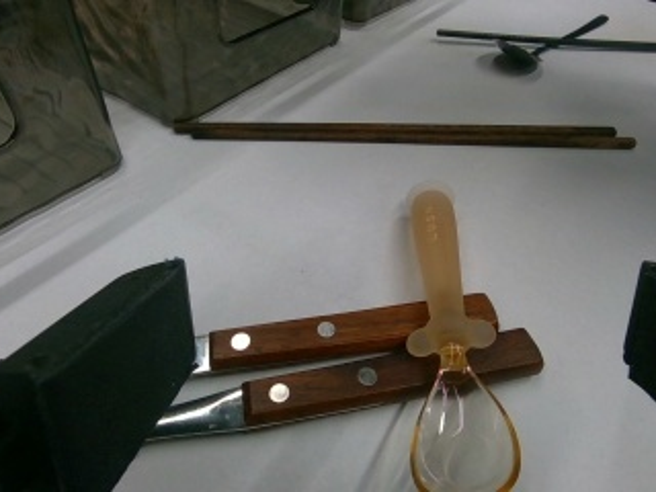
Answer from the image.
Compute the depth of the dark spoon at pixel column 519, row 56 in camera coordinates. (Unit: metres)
approximately 0.306 meters
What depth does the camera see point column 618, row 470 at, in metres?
approximately 0.129 meters
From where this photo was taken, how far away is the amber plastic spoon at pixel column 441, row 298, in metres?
approximately 0.147 meters
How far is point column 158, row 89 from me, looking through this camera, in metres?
approximately 0.218 meters
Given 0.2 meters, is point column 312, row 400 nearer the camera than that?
yes
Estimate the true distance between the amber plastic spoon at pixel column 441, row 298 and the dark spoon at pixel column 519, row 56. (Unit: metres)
approximately 0.242 meters
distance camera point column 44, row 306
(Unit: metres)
approximately 0.159 meters
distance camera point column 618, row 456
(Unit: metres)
approximately 0.132 meters
